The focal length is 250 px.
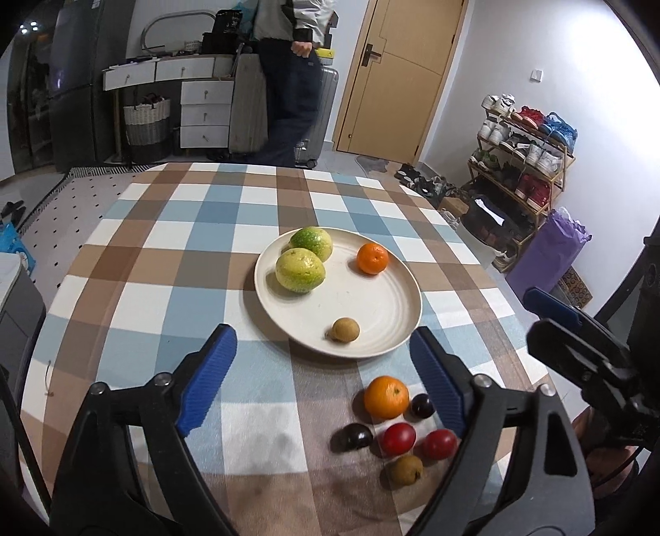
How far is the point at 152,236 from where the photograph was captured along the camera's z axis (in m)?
0.300

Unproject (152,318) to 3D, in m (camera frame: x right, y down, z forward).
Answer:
(-0.177, 0.063, 0.215)

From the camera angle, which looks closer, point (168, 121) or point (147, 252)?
point (147, 252)

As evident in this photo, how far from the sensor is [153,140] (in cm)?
130.4

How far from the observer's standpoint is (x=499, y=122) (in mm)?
1171

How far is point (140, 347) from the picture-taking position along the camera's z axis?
0.188 m

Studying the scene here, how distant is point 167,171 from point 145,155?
4.483 ft

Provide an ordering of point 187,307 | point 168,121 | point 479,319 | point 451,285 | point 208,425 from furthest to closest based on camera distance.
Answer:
point 168,121 → point 451,285 → point 479,319 → point 187,307 → point 208,425

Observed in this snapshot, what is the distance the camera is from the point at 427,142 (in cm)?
225.1

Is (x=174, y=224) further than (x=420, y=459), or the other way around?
(x=174, y=224)

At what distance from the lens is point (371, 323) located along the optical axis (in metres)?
0.276

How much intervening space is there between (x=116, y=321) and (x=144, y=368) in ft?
0.219

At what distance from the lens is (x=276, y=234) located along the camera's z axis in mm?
366

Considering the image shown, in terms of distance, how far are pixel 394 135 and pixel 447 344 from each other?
7.748 feet

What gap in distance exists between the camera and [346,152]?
2.230 meters

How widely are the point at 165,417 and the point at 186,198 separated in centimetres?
41.4

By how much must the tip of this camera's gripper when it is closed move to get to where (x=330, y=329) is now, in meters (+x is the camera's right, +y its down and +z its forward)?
(0.008, 0.039, 0.128)

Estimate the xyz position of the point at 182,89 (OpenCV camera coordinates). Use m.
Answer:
(-0.881, -1.055, 1.141)

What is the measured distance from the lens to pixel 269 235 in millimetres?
361

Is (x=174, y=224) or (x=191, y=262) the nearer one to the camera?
(x=191, y=262)

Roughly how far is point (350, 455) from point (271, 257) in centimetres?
23.2

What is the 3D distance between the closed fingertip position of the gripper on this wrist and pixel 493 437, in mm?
100

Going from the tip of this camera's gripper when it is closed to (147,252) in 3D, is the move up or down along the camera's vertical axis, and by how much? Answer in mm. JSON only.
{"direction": "up", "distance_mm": 42}

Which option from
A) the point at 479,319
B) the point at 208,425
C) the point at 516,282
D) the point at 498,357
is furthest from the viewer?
the point at 516,282

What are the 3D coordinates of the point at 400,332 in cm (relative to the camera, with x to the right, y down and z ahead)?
(8.6, 8.2, 26.4)

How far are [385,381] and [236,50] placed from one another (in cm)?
180.6

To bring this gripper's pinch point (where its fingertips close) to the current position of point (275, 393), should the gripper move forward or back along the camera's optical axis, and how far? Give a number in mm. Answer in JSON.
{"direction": "forward", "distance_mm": 67}
